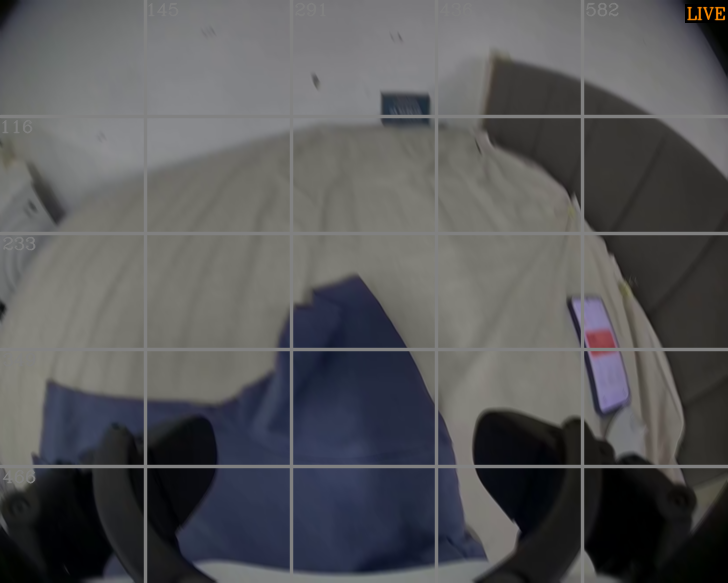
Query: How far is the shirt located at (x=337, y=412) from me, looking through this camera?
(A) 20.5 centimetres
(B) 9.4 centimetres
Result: A
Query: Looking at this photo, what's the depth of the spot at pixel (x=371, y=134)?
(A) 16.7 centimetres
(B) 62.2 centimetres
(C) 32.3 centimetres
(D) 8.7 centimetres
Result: B
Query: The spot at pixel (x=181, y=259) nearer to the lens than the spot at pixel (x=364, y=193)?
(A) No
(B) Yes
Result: B
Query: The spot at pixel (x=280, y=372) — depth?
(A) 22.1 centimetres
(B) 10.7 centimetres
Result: A
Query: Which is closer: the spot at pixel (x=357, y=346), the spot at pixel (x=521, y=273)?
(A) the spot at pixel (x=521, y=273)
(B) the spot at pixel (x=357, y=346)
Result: B
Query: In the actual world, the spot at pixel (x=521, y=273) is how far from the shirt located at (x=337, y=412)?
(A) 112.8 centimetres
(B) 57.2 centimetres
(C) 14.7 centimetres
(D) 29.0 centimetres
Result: D
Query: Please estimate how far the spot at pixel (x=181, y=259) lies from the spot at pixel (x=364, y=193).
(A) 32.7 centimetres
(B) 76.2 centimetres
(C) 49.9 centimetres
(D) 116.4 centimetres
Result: A
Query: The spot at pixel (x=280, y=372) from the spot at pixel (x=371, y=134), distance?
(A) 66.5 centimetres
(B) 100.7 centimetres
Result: A
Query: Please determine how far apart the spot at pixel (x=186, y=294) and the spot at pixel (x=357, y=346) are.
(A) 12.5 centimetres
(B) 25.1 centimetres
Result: B
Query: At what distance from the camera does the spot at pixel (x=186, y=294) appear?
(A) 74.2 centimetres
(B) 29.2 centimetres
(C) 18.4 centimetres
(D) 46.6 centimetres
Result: B
